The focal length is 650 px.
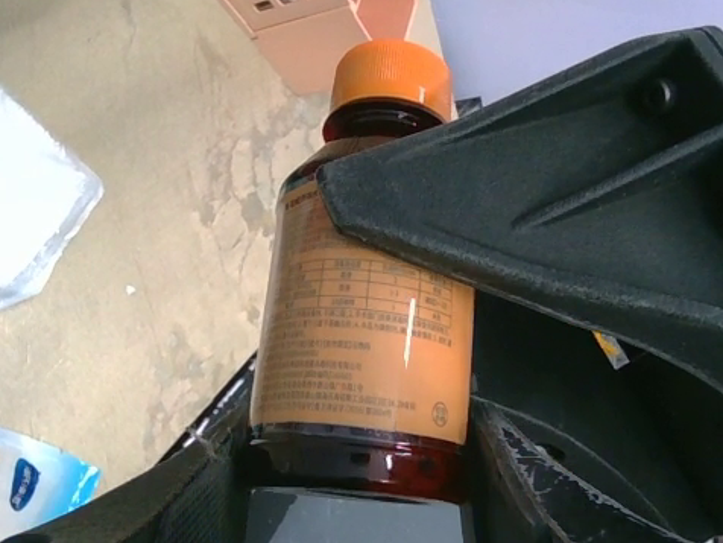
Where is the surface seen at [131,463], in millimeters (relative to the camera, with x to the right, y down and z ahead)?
(-134, 112, 385)

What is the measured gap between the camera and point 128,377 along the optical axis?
38.7cm

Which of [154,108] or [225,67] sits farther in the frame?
[225,67]

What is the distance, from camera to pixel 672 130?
13.2 cm

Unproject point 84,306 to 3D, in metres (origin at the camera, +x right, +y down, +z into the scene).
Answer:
(-0.150, 0.019, 0.365)

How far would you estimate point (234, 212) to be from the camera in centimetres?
46.8

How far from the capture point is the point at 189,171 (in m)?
0.434

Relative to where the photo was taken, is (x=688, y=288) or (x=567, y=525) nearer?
(x=567, y=525)

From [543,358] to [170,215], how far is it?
309 mm

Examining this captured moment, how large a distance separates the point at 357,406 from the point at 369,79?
71 mm

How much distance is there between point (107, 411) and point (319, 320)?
29.8 cm

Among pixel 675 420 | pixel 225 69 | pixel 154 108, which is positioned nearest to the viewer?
pixel 675 420

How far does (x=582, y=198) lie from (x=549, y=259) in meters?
0.014

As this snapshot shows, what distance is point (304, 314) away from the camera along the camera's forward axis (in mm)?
120

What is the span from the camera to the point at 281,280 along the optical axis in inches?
5.01

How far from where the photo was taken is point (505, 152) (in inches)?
4.90

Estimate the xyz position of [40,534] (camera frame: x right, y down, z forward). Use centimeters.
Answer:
(-3.9, 3.2, 8.0)

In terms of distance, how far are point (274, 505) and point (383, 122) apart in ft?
1.314

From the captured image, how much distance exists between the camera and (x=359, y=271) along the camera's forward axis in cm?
11.9

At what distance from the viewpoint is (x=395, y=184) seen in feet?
0.395

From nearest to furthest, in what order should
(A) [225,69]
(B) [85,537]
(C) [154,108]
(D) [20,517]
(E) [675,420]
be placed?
(B) [85,537] < (E) [675,420] < (D) [20,517] < (C) [154,108] < (A) [225,69]

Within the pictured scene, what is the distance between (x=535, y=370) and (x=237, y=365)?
333 mm

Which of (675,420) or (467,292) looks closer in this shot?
(467,292)
